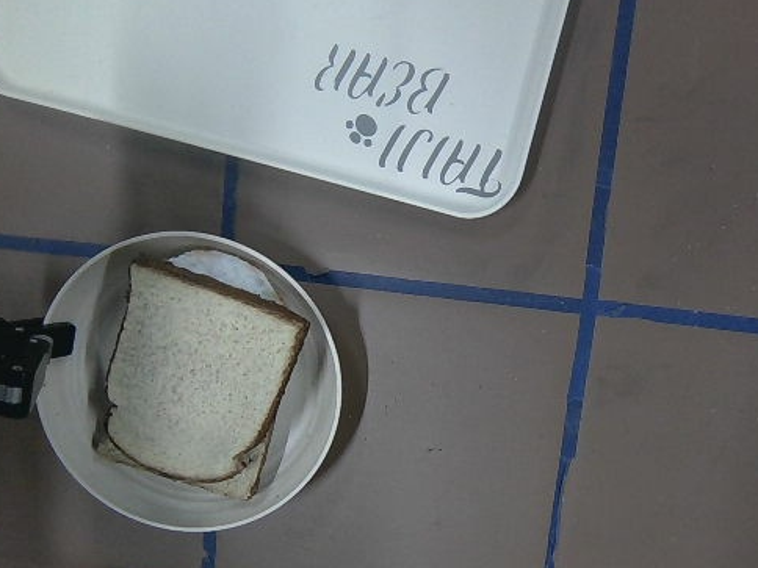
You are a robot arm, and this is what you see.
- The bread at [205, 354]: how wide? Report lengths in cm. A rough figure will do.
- 11 centimeters
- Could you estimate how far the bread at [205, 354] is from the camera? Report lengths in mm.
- 463 millimeters
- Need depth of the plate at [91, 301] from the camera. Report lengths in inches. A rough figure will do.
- 19 inches
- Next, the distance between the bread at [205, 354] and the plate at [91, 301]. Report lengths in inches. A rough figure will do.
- 4 inches
